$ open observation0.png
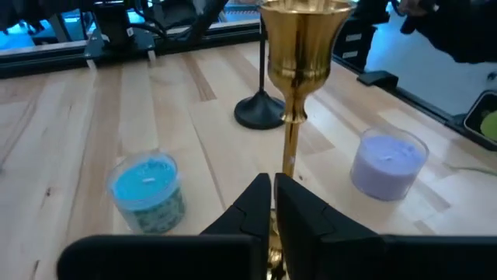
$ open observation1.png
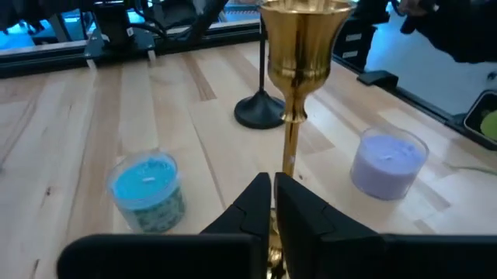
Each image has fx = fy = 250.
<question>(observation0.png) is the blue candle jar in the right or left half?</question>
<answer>Left</answer>
